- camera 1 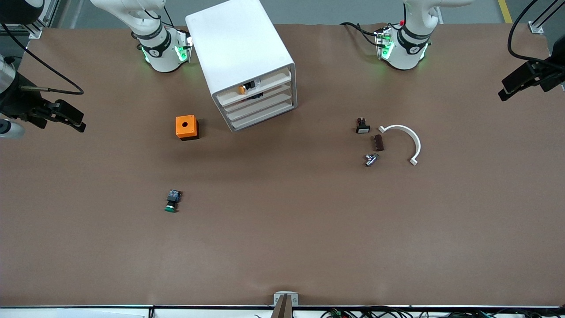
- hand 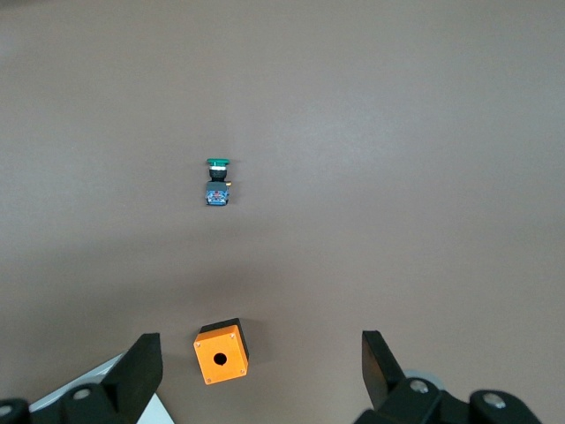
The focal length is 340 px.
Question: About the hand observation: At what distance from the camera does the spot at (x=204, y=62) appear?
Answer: 57.4 centimetres

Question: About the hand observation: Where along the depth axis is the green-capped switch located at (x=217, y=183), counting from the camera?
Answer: 57.0 centimetres

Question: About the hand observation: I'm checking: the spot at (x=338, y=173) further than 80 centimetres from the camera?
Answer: no

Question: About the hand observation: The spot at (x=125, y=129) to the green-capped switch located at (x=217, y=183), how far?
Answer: 18.8 centimetres

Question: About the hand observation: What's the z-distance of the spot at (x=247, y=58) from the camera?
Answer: 57.5 centimetres

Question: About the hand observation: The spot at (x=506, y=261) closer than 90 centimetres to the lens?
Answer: yes

